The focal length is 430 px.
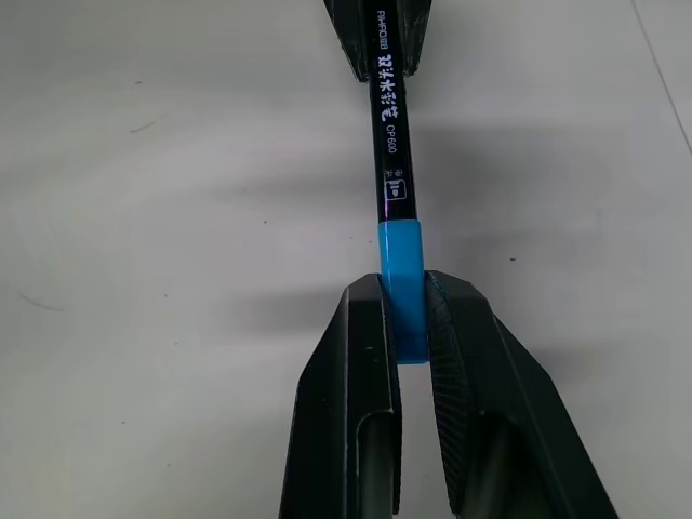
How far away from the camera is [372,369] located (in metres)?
0.066

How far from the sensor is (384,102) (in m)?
0.114

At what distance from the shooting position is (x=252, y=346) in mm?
146

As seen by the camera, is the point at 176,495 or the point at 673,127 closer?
the point at 176,495

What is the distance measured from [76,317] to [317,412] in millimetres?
113

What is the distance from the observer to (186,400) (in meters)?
0.136

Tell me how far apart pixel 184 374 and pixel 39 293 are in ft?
0.178

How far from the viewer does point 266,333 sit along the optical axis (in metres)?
0.148

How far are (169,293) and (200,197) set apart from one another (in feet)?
0.122

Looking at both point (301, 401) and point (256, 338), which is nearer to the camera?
point (301, 401)

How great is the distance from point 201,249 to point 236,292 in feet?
0.066

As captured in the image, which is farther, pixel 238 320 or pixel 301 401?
pixel 238 320

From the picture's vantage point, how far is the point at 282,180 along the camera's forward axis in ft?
0.543

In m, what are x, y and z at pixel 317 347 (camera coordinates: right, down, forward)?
(-0.004, 0.015, 0.071)

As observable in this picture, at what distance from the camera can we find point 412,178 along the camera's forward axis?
10.6cm

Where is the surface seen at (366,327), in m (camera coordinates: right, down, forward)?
(0.004, 0.012, 0.073)

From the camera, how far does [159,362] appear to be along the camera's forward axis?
13.9cm

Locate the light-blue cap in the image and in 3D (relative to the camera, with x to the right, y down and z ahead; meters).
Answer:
(402, 282), at (0.014, 0.005, 0.096)
